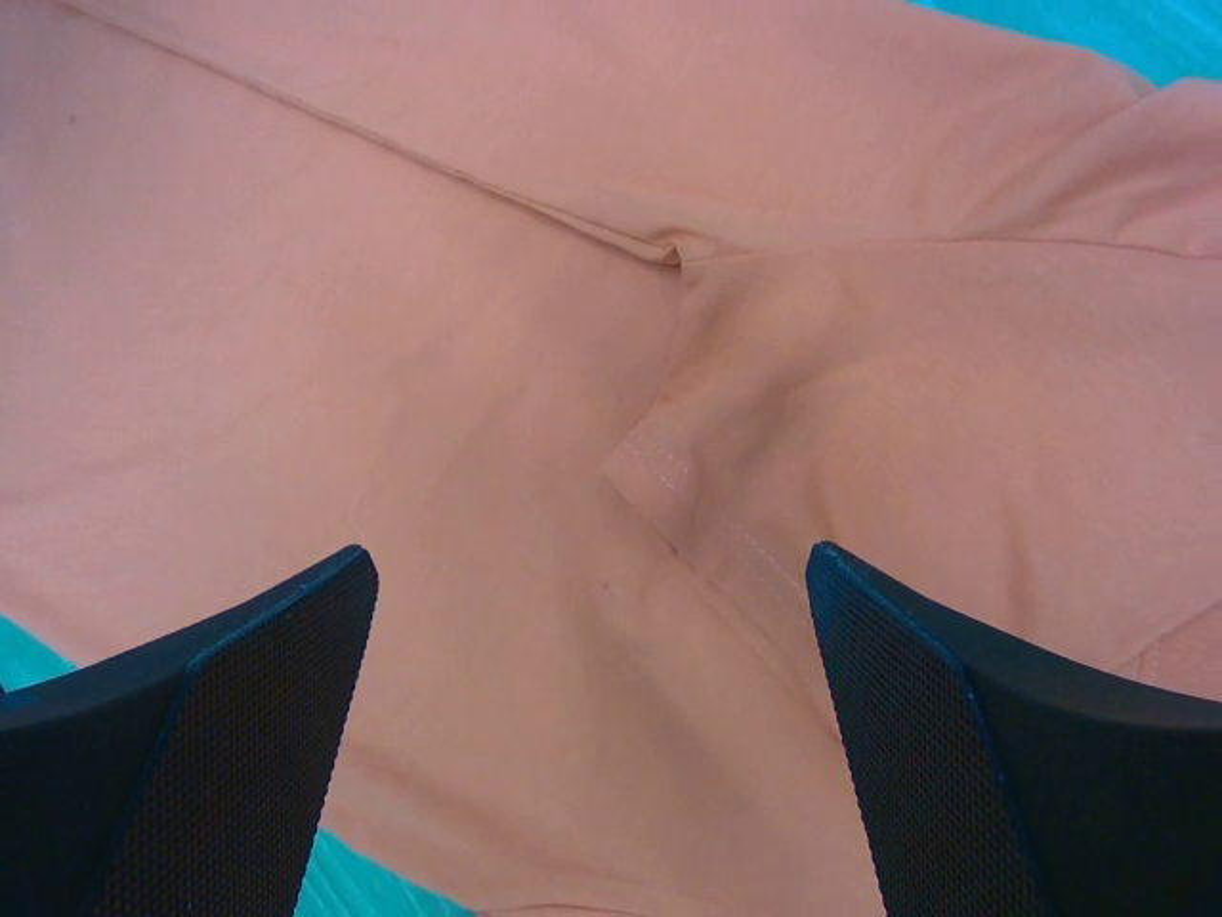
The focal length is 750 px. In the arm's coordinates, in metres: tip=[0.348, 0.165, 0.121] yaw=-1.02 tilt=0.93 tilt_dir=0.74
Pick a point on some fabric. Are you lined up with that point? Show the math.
Fabric: at (579, 306)
Where the gripper would land if lowered vertically: (667, 534)
Gap right in the image ≈ -0.031 m
Gap up in the image ≈ 0.075 m
Image right, in the arm's axes = (cos(yaw), sin(yaw)) = (cos(-1.02), sin(-1.02)) = (0.523, -0.852)
Image up, in the arm's axes = (-sin(yaw), cos(yaw)) = (0.852, 0.523)
Move = gap right × image right + gap up × image up = -0.031 × (0.523, -0.852) + 0.075 × (0.852, 0.523) = (0.048, 0.066) m
Goal = tip + move = (0.348, 0.165) + (0.048, 0.066) = (0.396, 0.231) m
Length of the move = √(0.048² + 0.066²) = 0.082 m
Lined up (within 0.02 m)? 0.082 ≥ 0.02, so no
